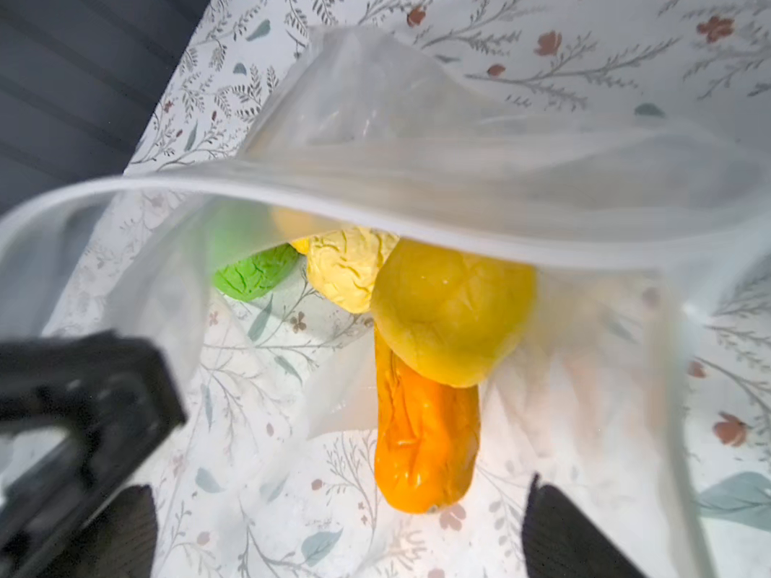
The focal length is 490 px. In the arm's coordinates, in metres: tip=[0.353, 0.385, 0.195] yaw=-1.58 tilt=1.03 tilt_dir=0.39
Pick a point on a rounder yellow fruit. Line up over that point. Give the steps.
Rounder yellow fruit: at (454, 302)
Where the gripper would land: (540, 491)
Error right in the image ≈ 0.007 m (measured parallel to the ground, though from here the point appears left of the landing spot)
Error up in the image ≈ 0.056 m
Image right, in the arm's axes = (cos(yaw), sin(yaw)) = (cos(-1.58), sin(-1.58)) = (-0.009, -1.000)
Image up, in the arm's axes = (-sin(yaw), cos(yaw)) = (1.000, -0.009)
Move = error right · image right + error up · image up = 0.007 · (-0.009, -1.000) + 0.056 · (1.000, -0.009) = (0.056, -0.008) m
Goal = tip + move = (0.353, 0.385) + (0.056, -0.008) = (0.409, 0.377) m
Length of the move = √(0.056² + (-0.008)²) = 0.057 m
Lined up to begin with (within 0.02 m)? 0.057 ≥ 0.02, so no
